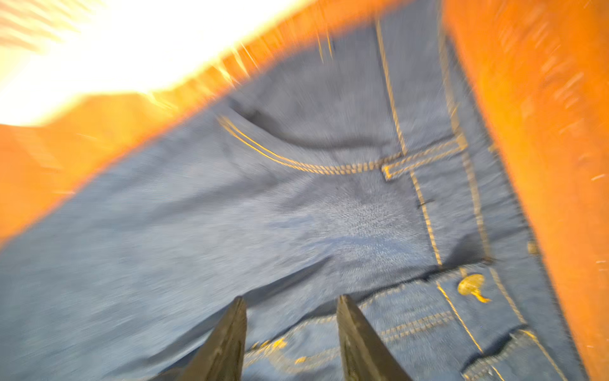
Which arrow key, right or left, moves a cursor on this image from the pocket stitching @ (296, 164) toward the metal waist button @ (471, 284)?
=> right
I want a half-size crop that excludes the metal waist button @ (471, 284). Which half do I discard, right or left?
=> right
